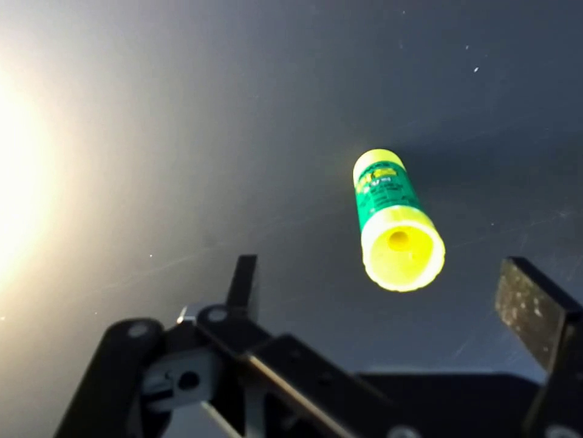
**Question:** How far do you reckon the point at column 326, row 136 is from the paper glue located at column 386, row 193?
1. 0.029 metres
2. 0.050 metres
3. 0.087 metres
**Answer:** 3

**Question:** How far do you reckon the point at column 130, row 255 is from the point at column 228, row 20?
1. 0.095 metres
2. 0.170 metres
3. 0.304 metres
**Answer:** 2

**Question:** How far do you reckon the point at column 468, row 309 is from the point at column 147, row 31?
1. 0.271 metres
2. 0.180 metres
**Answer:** 1

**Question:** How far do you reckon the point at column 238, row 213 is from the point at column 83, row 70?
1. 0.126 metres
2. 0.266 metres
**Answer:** 1

